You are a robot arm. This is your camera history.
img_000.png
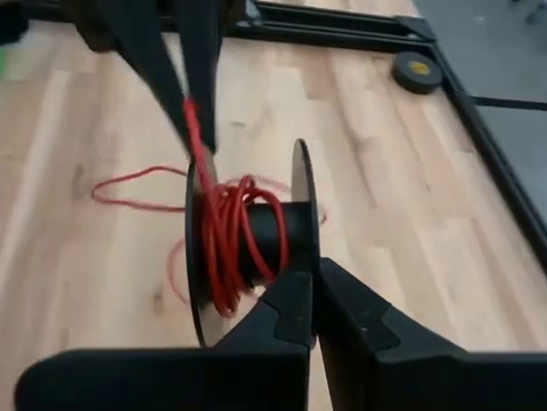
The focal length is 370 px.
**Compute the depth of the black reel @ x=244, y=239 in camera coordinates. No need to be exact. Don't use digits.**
Twelve centimetres.

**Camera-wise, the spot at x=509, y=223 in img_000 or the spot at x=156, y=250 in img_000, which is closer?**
The spot at x=156, y=250 in img_000.

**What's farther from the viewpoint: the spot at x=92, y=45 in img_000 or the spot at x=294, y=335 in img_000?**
The spot at x=92, y=45 in img_000.

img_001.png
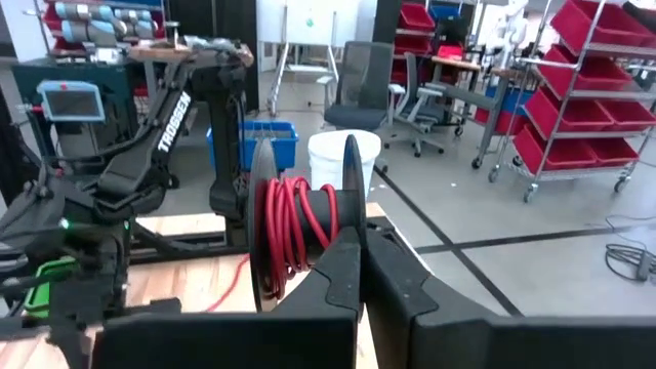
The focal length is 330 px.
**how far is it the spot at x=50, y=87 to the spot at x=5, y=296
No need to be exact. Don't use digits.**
One hundred ninety-five centimetres.

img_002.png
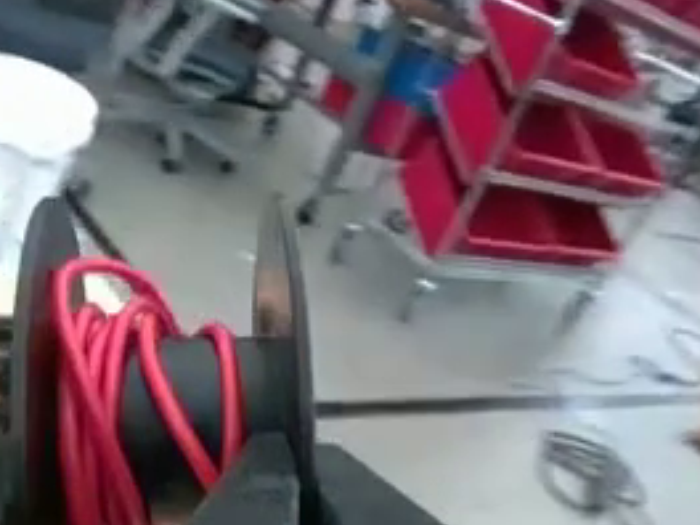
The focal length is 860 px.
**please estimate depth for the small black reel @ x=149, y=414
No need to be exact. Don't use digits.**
Twelve centimetres.

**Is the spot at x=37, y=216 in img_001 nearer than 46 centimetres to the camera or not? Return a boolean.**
True

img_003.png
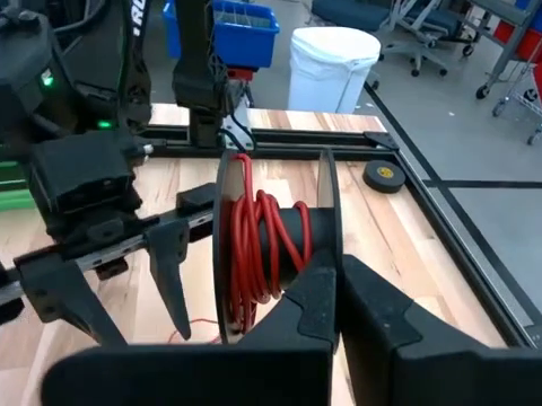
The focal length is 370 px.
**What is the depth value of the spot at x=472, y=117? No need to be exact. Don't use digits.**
Two hundred seventy-nine centimetres.

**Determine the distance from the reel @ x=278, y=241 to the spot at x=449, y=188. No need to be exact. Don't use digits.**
Two hundred seventeen centimetres.

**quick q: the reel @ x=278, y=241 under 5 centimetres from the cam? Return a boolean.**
False

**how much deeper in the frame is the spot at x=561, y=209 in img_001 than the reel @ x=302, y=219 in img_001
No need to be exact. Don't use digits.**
Two hundred sixty-four centimetres.

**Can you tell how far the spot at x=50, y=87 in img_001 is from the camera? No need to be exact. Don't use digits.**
One hundred ninety-seven centimetres.

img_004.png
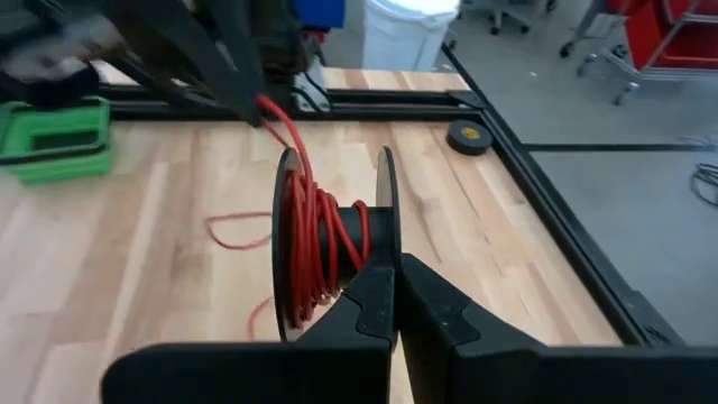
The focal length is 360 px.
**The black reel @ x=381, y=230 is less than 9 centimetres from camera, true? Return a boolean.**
False

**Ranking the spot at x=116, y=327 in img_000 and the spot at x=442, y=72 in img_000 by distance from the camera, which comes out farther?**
The spot at x=442, y=72 in img_000.

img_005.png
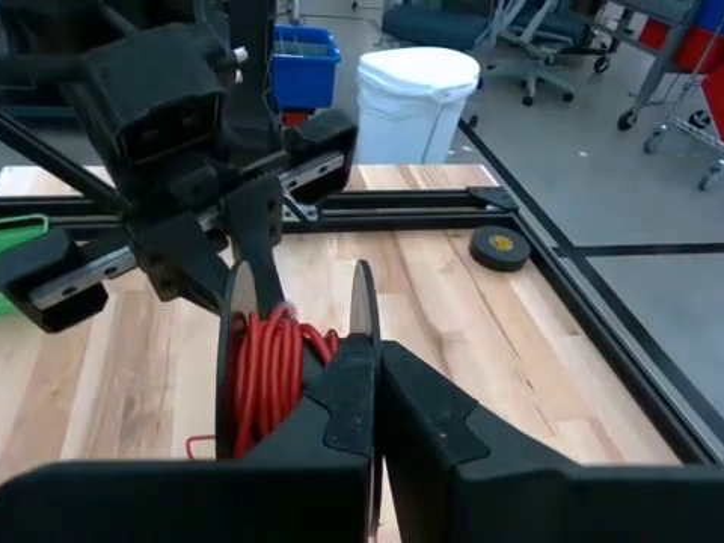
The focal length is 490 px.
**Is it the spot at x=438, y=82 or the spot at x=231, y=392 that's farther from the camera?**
The spot at x=438, y=82.

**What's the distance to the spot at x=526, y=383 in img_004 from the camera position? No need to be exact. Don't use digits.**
Four centimetres.

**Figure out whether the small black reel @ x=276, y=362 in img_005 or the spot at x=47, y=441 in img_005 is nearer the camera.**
The small black reel @ x=276, y=362 in img_005.

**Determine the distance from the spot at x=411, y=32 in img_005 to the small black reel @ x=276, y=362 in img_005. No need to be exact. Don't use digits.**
Two hundred eighty-two centimetres.

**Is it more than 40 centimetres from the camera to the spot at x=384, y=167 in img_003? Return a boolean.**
True

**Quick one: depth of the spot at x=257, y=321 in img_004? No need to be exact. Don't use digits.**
Thirty-seven centimetres.

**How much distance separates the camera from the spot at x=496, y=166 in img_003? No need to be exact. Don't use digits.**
Two hundred twenty-eight centimetres.

